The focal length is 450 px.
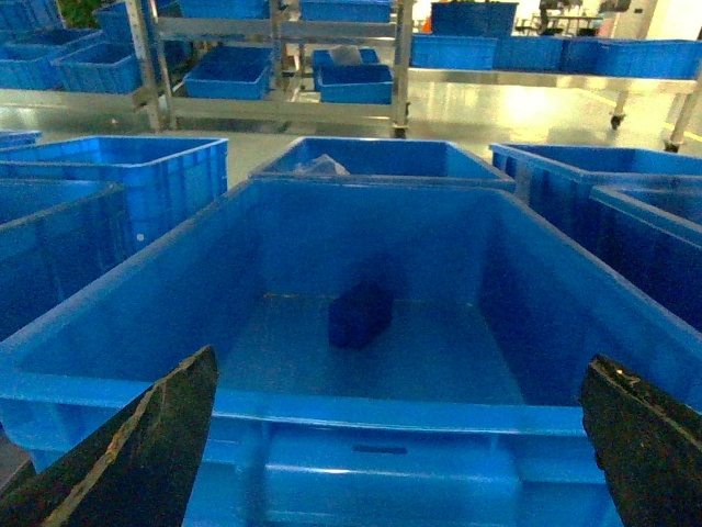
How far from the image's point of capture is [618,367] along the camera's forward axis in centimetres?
9.3

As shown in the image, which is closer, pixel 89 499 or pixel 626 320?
pixel 89 499

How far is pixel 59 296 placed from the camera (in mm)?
420

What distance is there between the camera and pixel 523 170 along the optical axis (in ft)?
2.634

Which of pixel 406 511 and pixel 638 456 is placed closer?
pixel 638 456

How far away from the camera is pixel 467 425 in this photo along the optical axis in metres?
0.153

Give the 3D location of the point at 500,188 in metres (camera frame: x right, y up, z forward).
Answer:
(0.178, 0.109, 0.561)

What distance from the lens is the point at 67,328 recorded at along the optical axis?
0.211m

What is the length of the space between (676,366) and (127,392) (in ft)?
0.815

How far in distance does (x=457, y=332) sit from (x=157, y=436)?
1.537ft

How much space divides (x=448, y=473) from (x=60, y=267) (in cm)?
42.2

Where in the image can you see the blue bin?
[384, 410]

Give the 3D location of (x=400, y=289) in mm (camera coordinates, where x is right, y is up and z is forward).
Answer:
(52, -21, 585)

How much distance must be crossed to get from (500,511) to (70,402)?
16.6 centimetres

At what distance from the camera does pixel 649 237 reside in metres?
0.447

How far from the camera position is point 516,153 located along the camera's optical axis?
2.725ft

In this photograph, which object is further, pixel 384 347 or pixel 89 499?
pixel 384 347

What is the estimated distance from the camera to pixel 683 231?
39.4 cm
